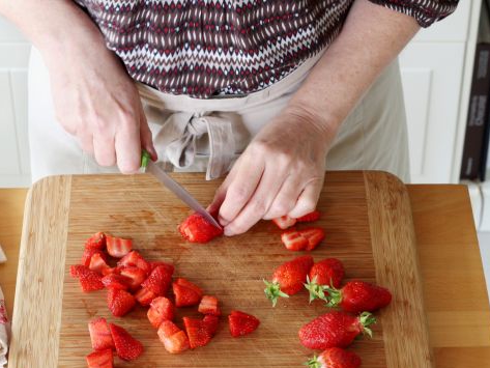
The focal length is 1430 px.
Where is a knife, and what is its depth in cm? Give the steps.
Pixel: (175, 188)
Endpoints: (142, 158), (222, 228)
Size in pixels = sqrt((222 - 142)^2 + (228 - 158)^2) = 106 px
Actual size ≈ 9.9 cm
Distance = focal length * actual size / size in pixels = 1430 * 9.9 / 106 = 133.6 cm
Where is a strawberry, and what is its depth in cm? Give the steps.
Pixel: (335, 330)
Endpoints: (299, 338), (374, 319)
Size in pixels = sqrt((374 - 299)^2 + (338 - 319)^2) = 77 px
Actual size ≈ 6.7 cm
Distance = focal length * actual size / size in pixels = 1430 * 6.7 / 77 = 124.4 cm
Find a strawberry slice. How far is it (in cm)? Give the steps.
Pixel: (198, 229)
Endpoints: (178, 226), (222, 233)
Size in pixels = sqrt((222 - 178)^2 + (233 - 226)^2) = 45 px
Actual size ≈ 4.1 cm
Distance = focal length * actual size / size in pixels = 1430 * 4.1 / 45 = 130.3 cm
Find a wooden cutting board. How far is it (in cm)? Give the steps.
Pixel: (226, 277)
Endpoints: (15, 305), (422, 305)
Size in pixels = 422 - 15 = 407 px
Actual size ≈ 36.1 cm
Distance = focal length * actual size / size in pixels = 1430 * 36.1 / 407 = 126.8 cm
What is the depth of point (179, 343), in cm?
122.4
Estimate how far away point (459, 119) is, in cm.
196.7
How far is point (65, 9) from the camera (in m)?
1.35
